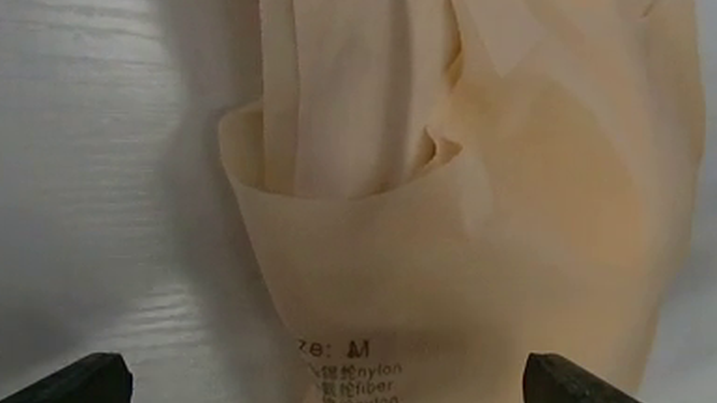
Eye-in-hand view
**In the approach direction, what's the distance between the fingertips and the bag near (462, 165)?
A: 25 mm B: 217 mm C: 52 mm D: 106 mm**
A

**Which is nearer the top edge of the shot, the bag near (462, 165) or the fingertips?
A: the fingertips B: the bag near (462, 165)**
B

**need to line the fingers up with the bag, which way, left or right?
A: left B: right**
B

